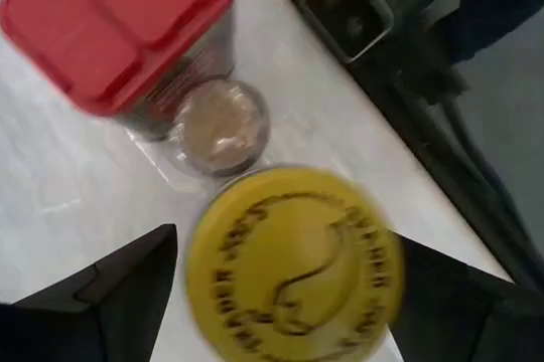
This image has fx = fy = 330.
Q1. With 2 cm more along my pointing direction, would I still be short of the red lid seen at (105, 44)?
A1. no

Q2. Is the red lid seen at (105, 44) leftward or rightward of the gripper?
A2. left

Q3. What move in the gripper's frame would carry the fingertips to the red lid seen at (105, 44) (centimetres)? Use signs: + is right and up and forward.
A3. -5.1, 6.1, 0.8

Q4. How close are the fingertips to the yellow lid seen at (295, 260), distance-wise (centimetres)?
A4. 4.3

